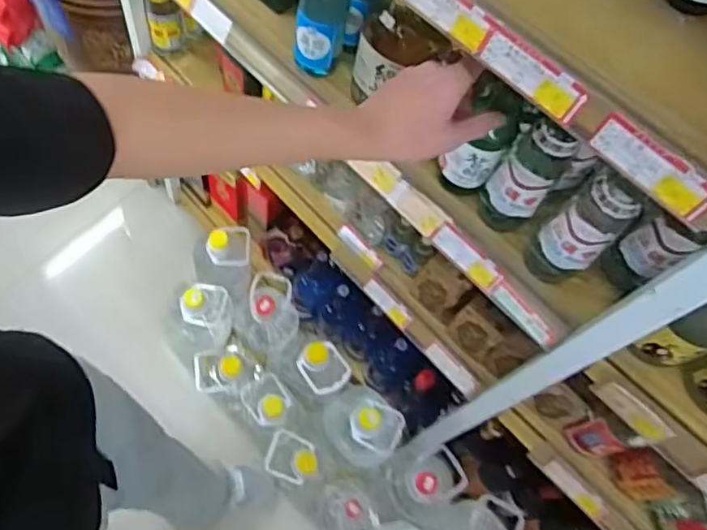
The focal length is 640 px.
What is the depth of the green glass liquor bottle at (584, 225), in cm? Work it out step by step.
Opposite edges: (535, 275), (628, 187)
Physical size: about 13.5 cm
Size in pixels = sqrt((628 - 535)^2 + (275 - 187)^2) = 128 px
Distance from the camera = focal length * physical size / size in pixels = 640 * 13.5 / 128 = 67.5 cm
